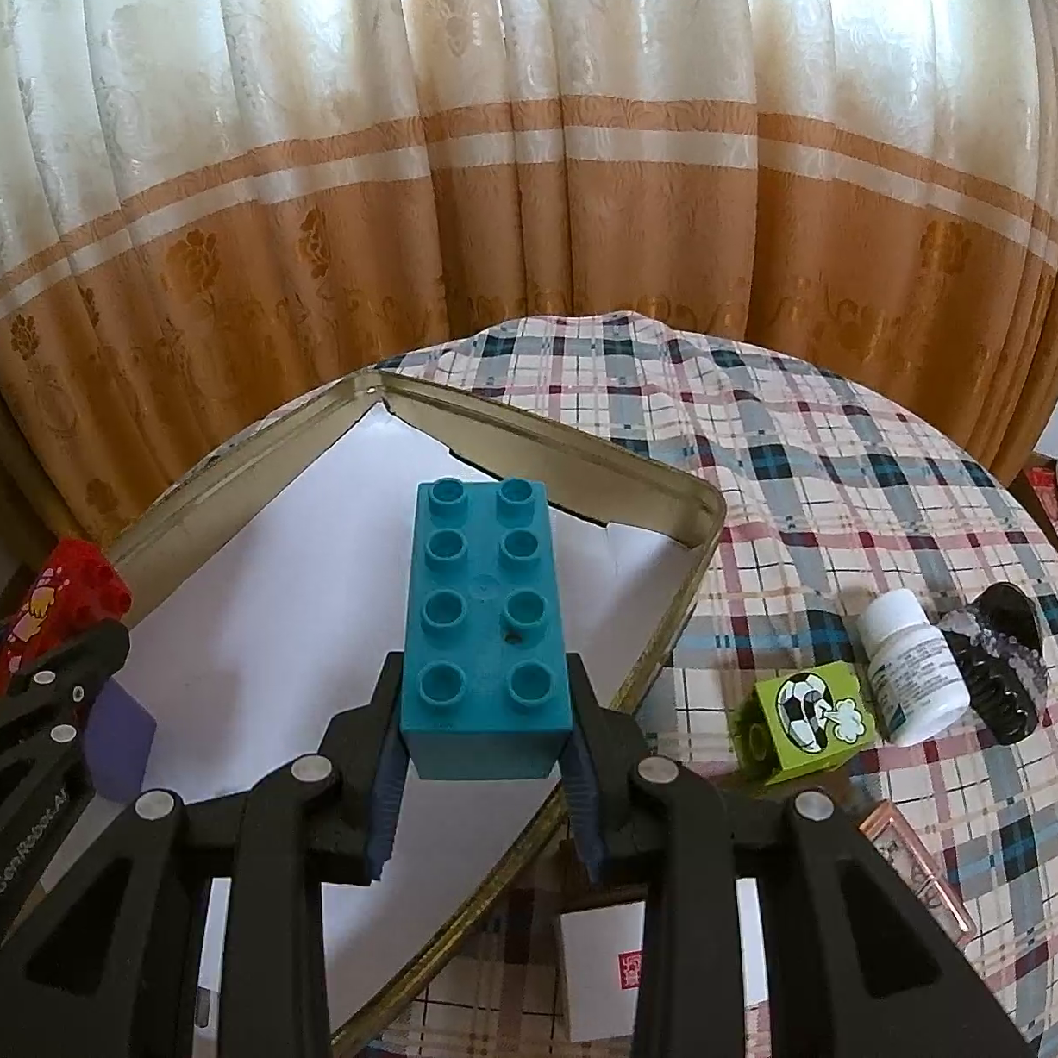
**Question:** Estimate the physical length of the teal brick seen at (487, 619) from the picture. A rough figure will do. Answer in a sentence.
**Answer:** Along its longest axis, the teal brick seen at (487, 619) measures 0.07 m.

**Question:** Which has the larger distance to the camera, the plaid cloth seen at (819, 472) or the near-empty tin seen at (681, 498)? Answer in a sentence.
**Answer:** Of the plaid cloth seen at (819, 472) and the near-empty tin seen at (681, 498), the one sitting further away is the plaid cloth.

**Question:** Ranking the green cube seen at (806, 714) and the teal brick seen at (487, 619) by distance from the camera, which comes out farther? Answer in a sentence.
**Answer:** Seen from the camera, of the green cube seen at (806, 714) and the teal brick seen at (487, 619) the further one is the green cube.

**Question:** Before the grasp: does the teal brick seen at (487, 619) fit within a 0.05 m grip aperture?
**Answer:** yes

